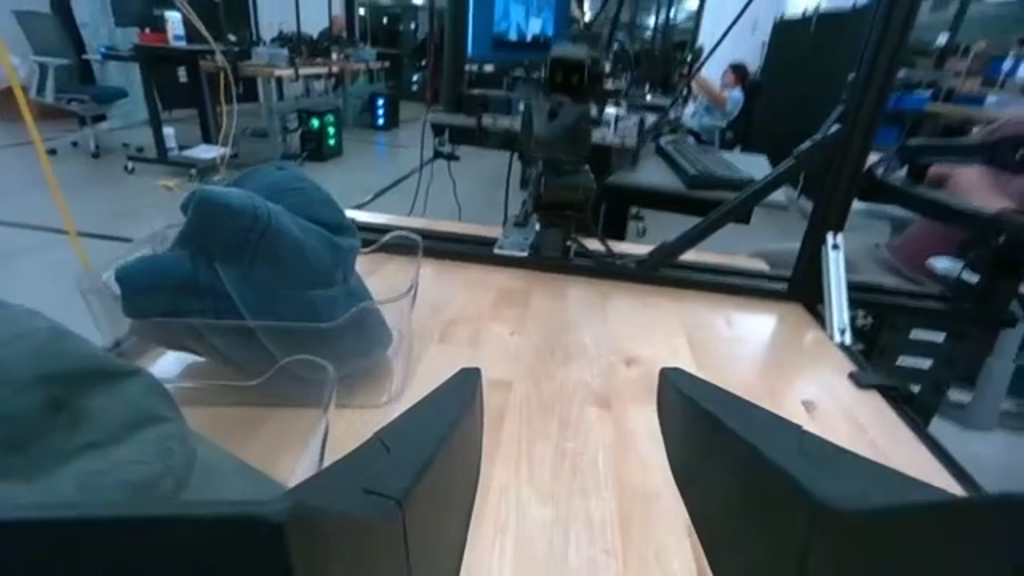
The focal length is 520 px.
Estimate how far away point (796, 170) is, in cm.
66.0
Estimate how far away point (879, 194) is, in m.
0.744
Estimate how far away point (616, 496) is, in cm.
38.0
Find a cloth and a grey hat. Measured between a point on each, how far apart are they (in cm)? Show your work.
Cloth: pixel (250, 296), depth ≈ 39.9 cm
Grey hat: pixel (101, 447), depth ≈ 24.5 cm
Gap in the image plane ≈ 7.1 cm
Depth gap = 39.9 - 24.5 = 15.4 cm
Straight-line distance = √(gap in the image plane² + depth gap²) = √(7.1² + 15.4²) = 17.0 cm
